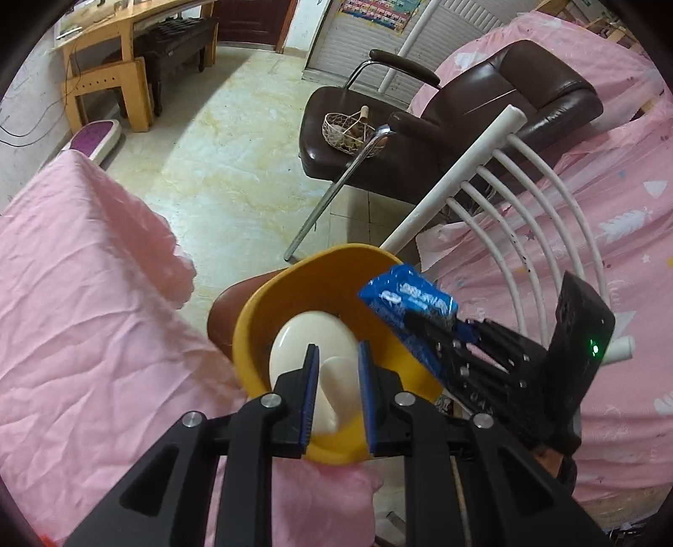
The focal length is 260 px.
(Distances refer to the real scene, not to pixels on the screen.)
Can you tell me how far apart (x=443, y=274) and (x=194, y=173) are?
3.653 feet

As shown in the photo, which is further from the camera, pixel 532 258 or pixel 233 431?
pixel 532 258

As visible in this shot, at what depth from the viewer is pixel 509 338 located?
0.632 feet

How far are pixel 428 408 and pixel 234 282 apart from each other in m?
0.895

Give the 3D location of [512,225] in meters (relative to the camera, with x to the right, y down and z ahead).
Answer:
(0.512, -0.184, 0.622)

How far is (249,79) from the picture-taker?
1.326 metres

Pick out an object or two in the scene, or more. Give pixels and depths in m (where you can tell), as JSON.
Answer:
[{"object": "cream plastic bottle", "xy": [313, 341]}, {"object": "pink-covered bed", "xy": [84, 295]}, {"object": "wrapper", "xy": [408, 303], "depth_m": 0.214}, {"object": "yellow bin", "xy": [320, 290], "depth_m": 0.325}, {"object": "brown leather chair", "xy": [421, 126], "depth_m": 0.450}, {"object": "wire basket", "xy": [349, 131]}]

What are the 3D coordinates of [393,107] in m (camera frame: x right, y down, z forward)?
(0.217, -0.709, 0.825)

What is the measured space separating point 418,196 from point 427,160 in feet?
0.527

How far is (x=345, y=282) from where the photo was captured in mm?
336

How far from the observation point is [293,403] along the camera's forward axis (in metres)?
0.079

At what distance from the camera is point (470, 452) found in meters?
0.056

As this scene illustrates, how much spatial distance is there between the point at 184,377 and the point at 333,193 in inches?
25.23

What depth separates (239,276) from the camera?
883mm

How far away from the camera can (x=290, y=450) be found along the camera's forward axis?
6.3 centimetres

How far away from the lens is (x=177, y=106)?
1.043 meters

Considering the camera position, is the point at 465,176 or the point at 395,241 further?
the point at 395,241

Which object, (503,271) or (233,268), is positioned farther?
(233,268)
